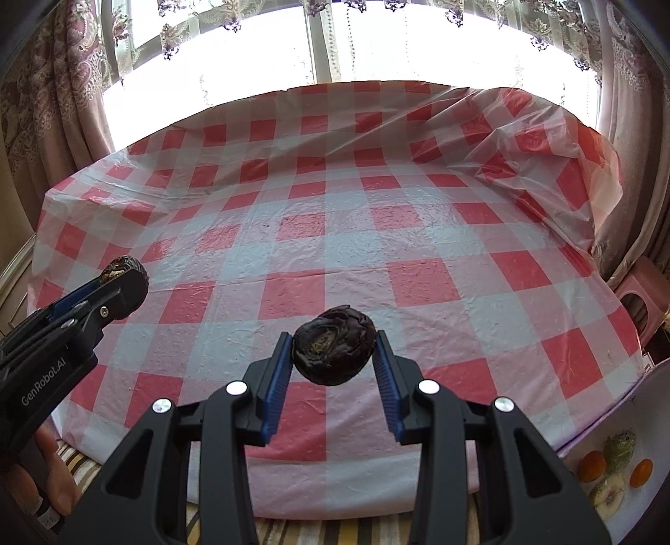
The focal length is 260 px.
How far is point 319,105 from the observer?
466 mm

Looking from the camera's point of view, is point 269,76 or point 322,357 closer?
point 322,357

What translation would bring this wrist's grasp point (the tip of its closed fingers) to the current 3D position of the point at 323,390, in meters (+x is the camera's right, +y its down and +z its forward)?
(-0.008, 0.038, 0.027)

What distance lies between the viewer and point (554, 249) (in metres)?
0.226

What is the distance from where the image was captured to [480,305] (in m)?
0.188

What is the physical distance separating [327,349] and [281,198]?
0.319 metres

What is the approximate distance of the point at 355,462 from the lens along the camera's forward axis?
0.118 metres

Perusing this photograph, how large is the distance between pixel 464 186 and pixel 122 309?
0.436m

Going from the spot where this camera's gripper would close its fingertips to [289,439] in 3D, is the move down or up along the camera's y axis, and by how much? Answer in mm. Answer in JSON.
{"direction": "down", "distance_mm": 63}

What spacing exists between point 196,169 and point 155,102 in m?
0.324

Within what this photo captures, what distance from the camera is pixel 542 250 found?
0.744ft

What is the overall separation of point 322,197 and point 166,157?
41.0cm

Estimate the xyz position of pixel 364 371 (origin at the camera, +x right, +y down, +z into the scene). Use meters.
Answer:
(0.021, 0.063, 0.163)

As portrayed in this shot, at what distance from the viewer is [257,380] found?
0.084 metres

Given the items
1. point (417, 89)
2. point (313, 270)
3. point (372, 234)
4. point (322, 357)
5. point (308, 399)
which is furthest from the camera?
point (417, 89)

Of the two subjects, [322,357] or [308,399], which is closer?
[322,357]

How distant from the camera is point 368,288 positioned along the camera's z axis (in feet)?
0.716

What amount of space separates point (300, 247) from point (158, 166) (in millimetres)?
458

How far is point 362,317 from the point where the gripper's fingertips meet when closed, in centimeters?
2.7

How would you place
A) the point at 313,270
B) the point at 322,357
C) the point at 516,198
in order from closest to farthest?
1. the point at 322,357
2. the point at 313,270
3. the point at 516,198

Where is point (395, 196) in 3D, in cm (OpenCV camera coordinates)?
(8.5, -11.0, 34.0)

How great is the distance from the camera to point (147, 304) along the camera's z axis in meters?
0.235

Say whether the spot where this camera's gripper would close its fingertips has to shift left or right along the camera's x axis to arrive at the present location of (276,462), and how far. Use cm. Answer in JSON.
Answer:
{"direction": "left", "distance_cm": 3.5}

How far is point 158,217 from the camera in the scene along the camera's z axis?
39.9 centimetres

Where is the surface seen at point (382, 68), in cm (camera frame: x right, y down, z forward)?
(11.7, -50.2, 47.0)

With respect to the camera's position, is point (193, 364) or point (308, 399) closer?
point (308, 399)

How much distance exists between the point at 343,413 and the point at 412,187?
12.96 inches
